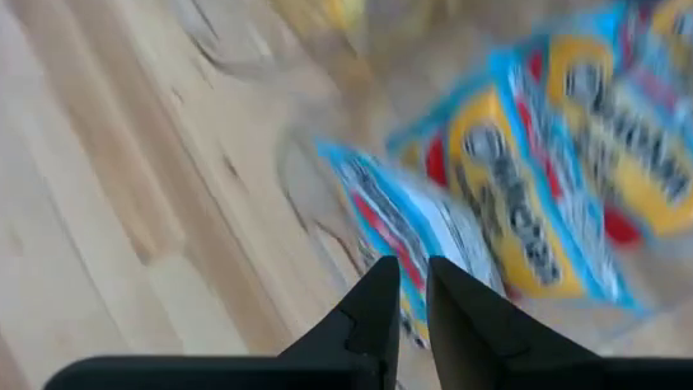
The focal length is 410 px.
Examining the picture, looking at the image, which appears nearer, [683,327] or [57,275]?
[683,327]

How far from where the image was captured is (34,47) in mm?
371

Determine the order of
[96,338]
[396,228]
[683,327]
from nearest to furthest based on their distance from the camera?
[396,228]
[683,327]
[96,338]

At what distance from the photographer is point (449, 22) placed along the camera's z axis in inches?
11.69

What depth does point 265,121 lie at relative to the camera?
32.1 centimetres

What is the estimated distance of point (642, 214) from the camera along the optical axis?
0.620ft

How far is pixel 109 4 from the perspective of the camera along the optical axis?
359 mm

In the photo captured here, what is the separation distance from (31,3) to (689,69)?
49.0 cm

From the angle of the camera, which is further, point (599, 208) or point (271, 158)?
point (271, 158)

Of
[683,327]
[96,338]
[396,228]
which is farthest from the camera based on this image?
[96,338]

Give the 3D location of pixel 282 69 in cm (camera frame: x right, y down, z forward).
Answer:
(-4.8, -9.7, 32.2)

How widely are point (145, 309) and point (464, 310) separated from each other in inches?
12.65

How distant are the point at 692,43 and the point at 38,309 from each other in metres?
0.48

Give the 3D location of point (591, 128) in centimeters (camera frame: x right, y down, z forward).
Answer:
(12.1, -3.3, 19.5)

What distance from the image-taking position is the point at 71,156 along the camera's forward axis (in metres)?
0.35

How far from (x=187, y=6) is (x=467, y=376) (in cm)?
36.3

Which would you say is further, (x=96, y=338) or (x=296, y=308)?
(x=96, y=338)

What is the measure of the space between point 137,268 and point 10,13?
258 millimetres

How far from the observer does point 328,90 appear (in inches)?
12.29

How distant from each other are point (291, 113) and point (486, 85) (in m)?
0.16

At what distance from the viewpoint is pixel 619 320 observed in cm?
25.7

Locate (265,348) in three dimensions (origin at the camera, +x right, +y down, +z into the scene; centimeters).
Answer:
(-6.0, 11.5, 30.6)

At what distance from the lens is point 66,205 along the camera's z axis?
0.35 meters
